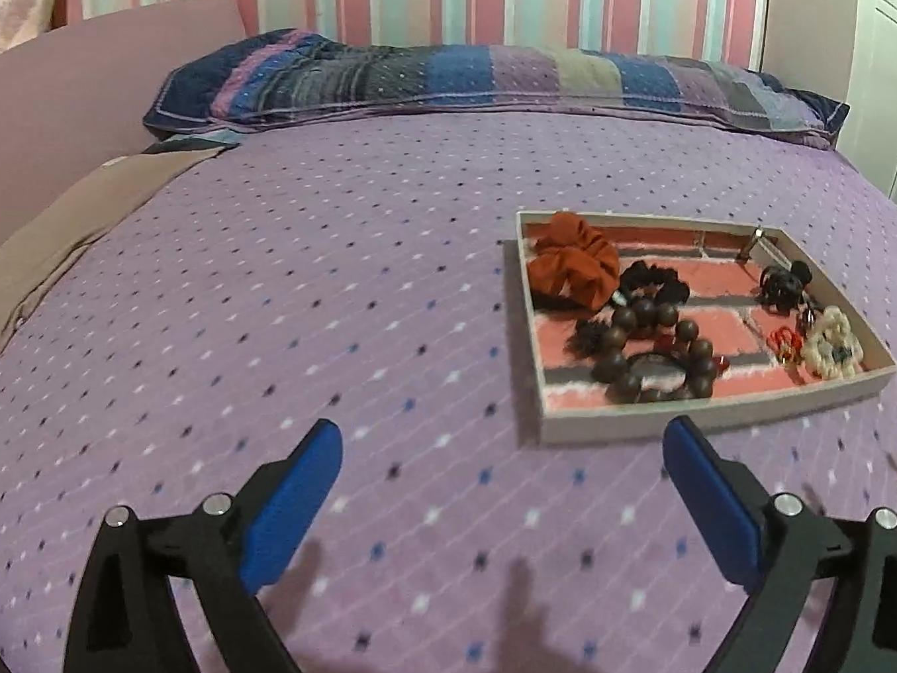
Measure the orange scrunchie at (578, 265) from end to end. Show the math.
True span ≈ 7.8 cm
Opposite edges: (534, 245), (618, 277)
Span in the image = √((618 - 534)² + (277 - 245)²) = 90 px
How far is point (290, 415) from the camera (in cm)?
24.2
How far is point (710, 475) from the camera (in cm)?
8.1
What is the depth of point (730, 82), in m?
0.98
